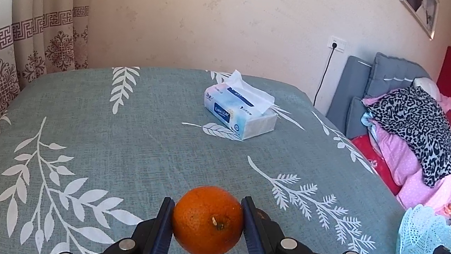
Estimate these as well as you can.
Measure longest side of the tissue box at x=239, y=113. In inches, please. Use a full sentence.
Taking its longest dimension, the tissue box at x=239, y=113 measures about 5.9 inches.
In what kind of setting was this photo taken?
An indoor room
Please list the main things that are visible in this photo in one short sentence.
An orange fruit, a tissue pack, a leaf-patterned cloth, a curtain and a pile of fabrics are visible.
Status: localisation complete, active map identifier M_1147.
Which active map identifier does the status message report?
M_1147
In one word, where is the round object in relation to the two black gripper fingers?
Between
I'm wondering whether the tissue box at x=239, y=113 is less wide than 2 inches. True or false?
False.
